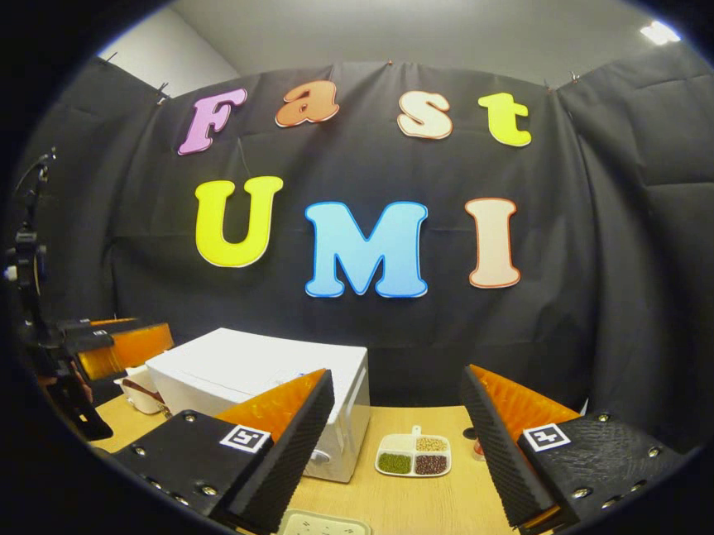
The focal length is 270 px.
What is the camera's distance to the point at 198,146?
78.2cm

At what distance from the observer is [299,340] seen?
0.769 m

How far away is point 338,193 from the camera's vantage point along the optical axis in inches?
29.62

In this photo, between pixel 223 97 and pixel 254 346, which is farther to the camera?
pixel 223 97

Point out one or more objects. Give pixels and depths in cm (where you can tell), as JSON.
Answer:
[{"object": "patterned rectangular plate", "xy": [326, 532]}, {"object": "microwave", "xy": [255, 372], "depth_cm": 43.3}]

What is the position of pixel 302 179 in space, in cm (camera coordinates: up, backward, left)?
(30.2, -76.5, 17.5)

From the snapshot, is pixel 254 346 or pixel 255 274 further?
pixel 255 274

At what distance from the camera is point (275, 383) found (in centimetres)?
40.2

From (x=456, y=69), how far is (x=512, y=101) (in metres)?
0.277

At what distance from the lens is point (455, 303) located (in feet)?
2.295

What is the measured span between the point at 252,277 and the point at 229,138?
22.90 inches

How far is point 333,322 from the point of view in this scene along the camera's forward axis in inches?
29.72

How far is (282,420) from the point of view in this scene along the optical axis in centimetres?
9.2

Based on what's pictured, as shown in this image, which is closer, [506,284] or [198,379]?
[198,379]

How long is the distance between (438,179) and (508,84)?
2.020 ft

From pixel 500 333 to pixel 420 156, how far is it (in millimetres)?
648

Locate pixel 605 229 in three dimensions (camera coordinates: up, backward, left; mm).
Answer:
(117, -478, -667)

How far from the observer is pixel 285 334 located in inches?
30.47
